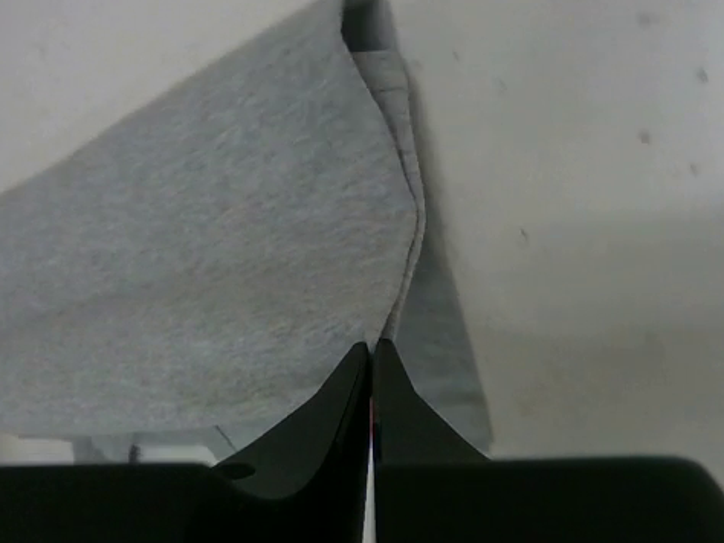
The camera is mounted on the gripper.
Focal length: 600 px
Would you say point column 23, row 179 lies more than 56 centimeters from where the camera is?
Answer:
No
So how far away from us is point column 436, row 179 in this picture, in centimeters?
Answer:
19.8 centimeters
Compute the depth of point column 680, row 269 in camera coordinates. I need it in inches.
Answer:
6.1 inches
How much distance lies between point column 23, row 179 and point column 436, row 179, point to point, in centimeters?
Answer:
30.2 centimeters
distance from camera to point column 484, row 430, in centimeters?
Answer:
20.0 centimeters
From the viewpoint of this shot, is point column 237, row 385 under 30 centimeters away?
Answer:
Yes
